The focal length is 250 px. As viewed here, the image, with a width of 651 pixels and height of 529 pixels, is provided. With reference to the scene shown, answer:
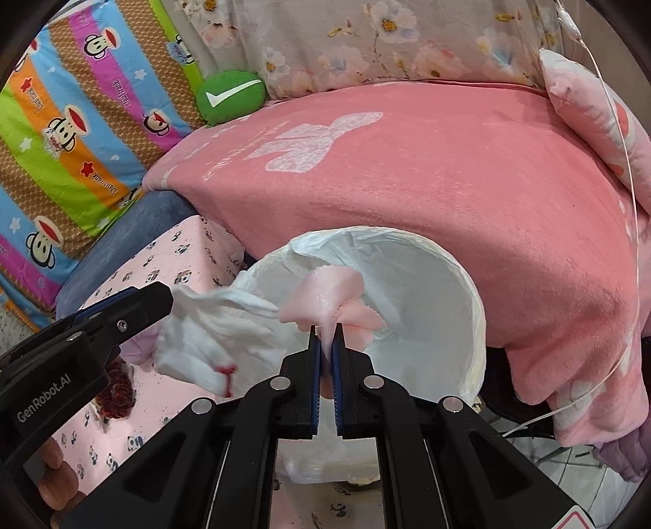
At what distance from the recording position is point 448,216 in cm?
22.5

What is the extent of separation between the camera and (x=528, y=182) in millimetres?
214

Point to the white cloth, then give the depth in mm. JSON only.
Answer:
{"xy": [204, 337], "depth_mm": 159}

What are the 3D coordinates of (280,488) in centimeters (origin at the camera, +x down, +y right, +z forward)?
(17.9, -3.9, 15.2)

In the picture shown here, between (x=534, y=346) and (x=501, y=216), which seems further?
(x=534, y=346)

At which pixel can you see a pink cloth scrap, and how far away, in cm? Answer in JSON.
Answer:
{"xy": [328, 296], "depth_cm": 12.3}

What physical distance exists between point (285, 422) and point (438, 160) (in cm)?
33.2

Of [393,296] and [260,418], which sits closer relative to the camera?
[260,418]

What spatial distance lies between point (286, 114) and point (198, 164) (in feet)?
1.035

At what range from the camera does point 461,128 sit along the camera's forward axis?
0.326m

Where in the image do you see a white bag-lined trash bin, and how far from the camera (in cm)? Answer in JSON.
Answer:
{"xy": [448, 285], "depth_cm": 22.6}

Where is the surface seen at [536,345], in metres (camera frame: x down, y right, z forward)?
(0.089, 0.263, 0.227)

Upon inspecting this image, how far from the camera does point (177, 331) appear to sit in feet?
0.541

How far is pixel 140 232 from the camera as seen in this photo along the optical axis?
2.108ft

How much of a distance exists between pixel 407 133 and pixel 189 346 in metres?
0.416

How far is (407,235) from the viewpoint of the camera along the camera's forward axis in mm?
247

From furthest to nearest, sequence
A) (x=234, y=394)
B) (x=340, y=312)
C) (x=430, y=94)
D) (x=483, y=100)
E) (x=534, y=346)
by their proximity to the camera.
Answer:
1. (x=430, y=94)
2. (x=483, y=100)
3. (x=534, y=346)
4. (x=234, y=394)
5. (x=340, y=312)

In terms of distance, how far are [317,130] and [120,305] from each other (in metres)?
0.501

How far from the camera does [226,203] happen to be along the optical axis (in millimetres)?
474

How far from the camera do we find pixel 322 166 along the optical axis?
34.4cm
